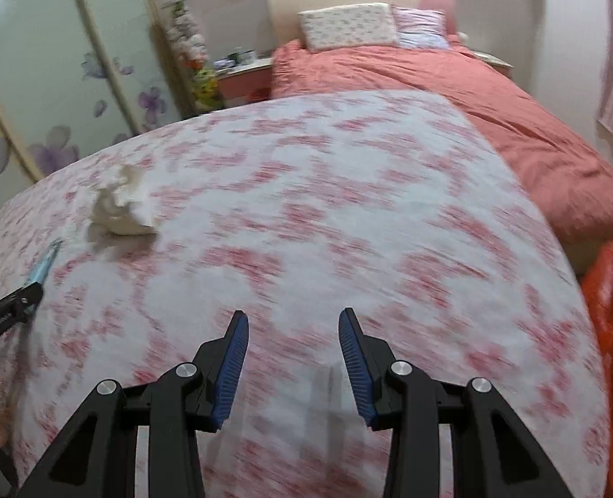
The spot at pixel (85, 180) from the spot at pixel (342, 278), distance?
A) 41.2 cm B) 74.8 cm
A) 41.2 cm
in the picture how much farther away the spot at pixel (442, 256) is than the spot at pixel (471, 333)
A) 2.2 cm B) 5.0 cm C) 1.5 cm D) 3.3 cm
D) 3.3 cm
At what distance from the camera does the spot at pixel (210, 166) appear?
A) 13.0 cm B) 104.0 cm C) 51.9 cm D) 25.9 cm
D) 25.9 cm
Is the camera more than 20 cm away from the spot at pixel (342, 278)?
A) Yes B) No
B) No
Guess how far the spot at pixel (476, 70) is from the lens.
A) 48.5 cm B) 114.1 cm C) 74.4 cm
B) 114.1 cm
Estimate depth: the spot at pixel (67, 244).
A) 161.1 cm B) 22.2 cm C) 83.2 cm D) 43.0 cm
B) 22.2 cm
What depth does the camera see the spot at pixel (85, 180) at?
A) 61.8 cm B) 31.6 cm
B) 31.6 cm
